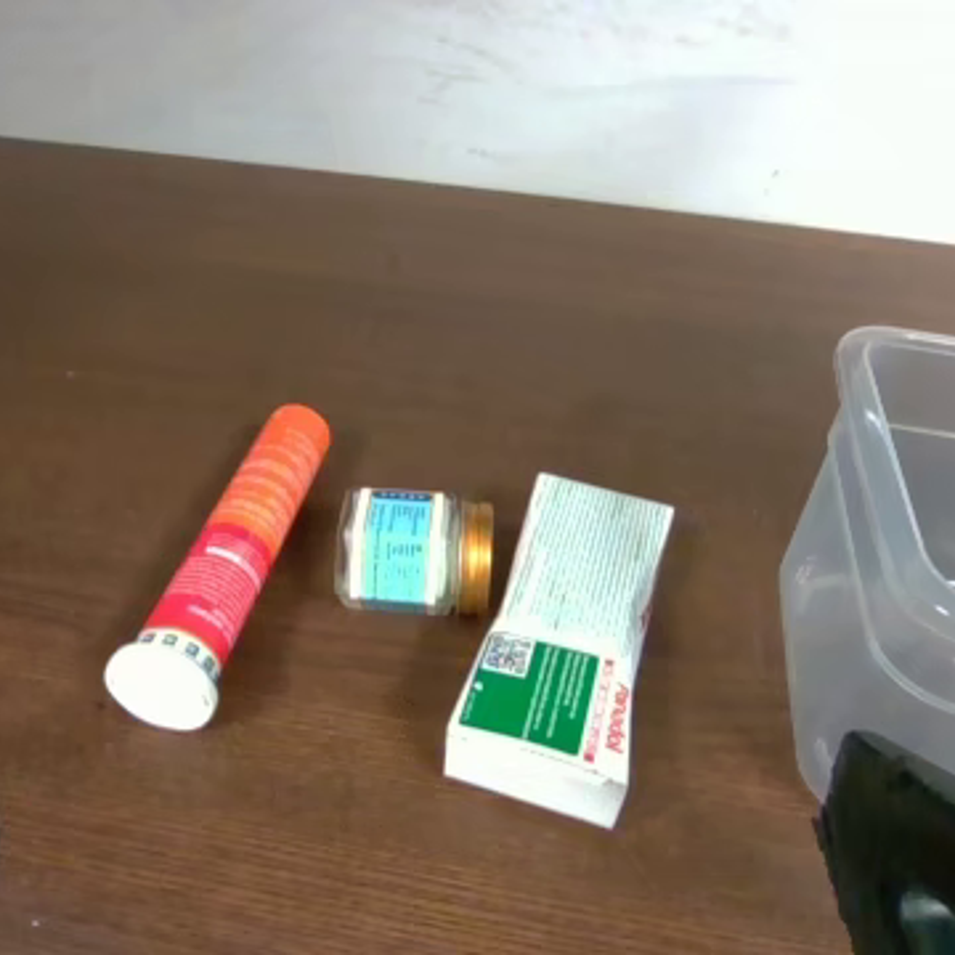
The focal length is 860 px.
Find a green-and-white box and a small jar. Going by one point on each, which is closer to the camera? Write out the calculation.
Green-and-white box: at (539, 725), depth ≈ 24.2 cm
Small jar: at (409, 531), depth ≈ 28.4 cm
Comparison: 24.2 < 28.4
Closer: green-and-white box
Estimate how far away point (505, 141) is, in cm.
57.2
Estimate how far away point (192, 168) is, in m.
0.60
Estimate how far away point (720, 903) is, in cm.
23.6
